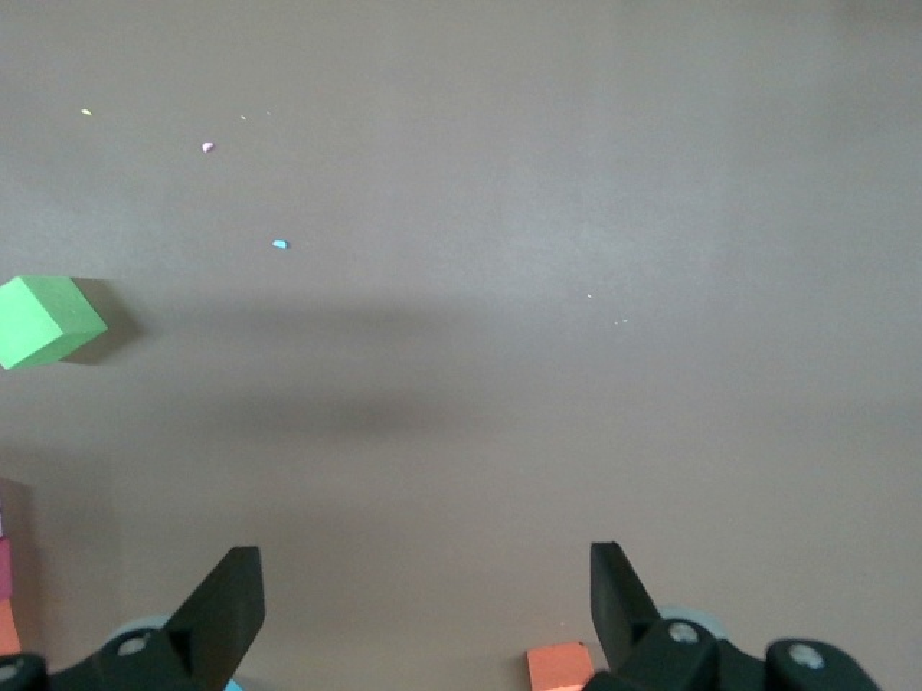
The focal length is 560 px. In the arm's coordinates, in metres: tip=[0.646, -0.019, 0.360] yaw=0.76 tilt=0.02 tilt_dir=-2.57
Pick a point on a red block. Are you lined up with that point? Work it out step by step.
Red block: pixel (558, 668)
Going straight down, the gripper lands at: (458, 368)
Gap right in the image ≈ 0.091 m
Gap up in the image ≈ -0.286 m
Image right, in the arm's axes = (cos(yaw), sin(yaw)) = (cos(0.76), sin(0.76)) = (0.725, 0.689)
Image up, in the arm's axes = (-sin(yaw), cos(yaw)) = (-0.689, 0.725)
Move = gap right * image right + gap up * image up = 0.091 * (0.725, 0.689) + (-0.286) * (-0.689, 0.725) = (0.263, -0.145) m
Goal = tip + move = (0.646, -0.019) + (0.263, -0.145) = (0.909, -0.164) m
Length of the move = sqrt(0.263^2 + (-0.145)^2) = 0.300 m
Lined up (within 0.02 m)? 0.300 >= 0.02, so no
